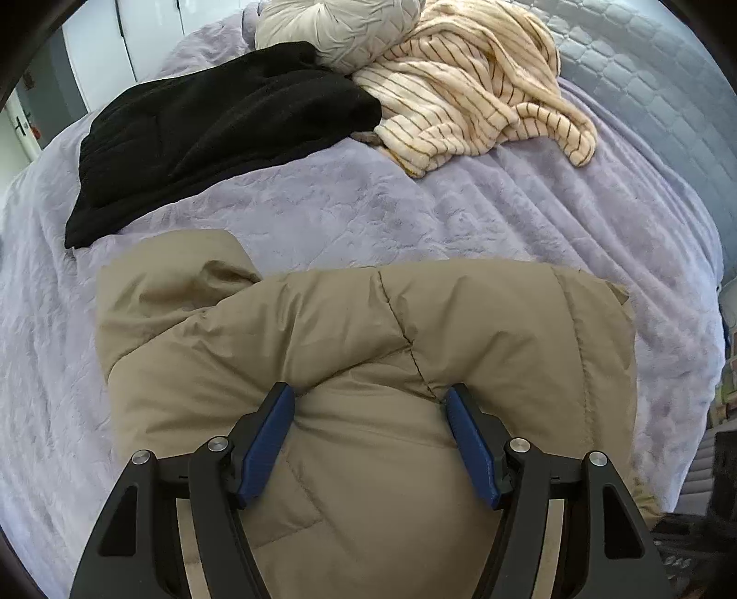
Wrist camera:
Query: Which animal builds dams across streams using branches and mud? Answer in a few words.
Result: The beaver
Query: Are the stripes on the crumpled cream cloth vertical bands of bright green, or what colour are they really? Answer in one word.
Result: Dark
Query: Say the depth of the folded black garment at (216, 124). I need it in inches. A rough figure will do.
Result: about 10 in
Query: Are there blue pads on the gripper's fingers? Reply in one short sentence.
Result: Yes, the gripper's fingers have blue pads.
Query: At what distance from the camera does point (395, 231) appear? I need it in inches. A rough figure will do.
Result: about 10 in
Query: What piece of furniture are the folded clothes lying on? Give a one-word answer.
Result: Bed
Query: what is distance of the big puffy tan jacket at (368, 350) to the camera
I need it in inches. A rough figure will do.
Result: about 5 in
